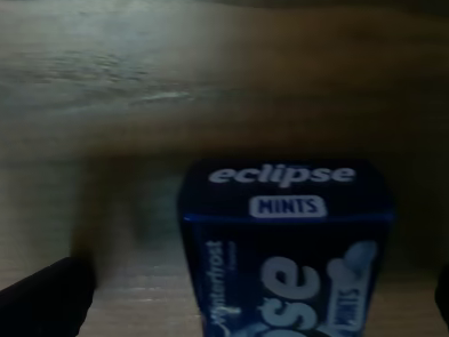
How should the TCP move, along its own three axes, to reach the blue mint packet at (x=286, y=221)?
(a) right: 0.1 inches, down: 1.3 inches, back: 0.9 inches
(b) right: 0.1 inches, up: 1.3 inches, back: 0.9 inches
b
